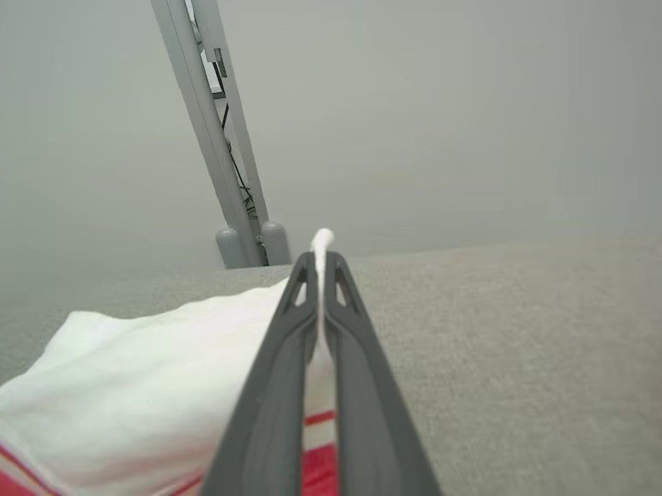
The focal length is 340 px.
The actual distance between point <460, 172> and point <112, 384> is close to five hundred twenty-three millimetres.
Comparing how far point <112, 384> and point <396, 159> are from the camera, the nearer is point <112, 384>.
The estimated depth of point <284, 29> from the camera is four hundred eighteen millimetres.
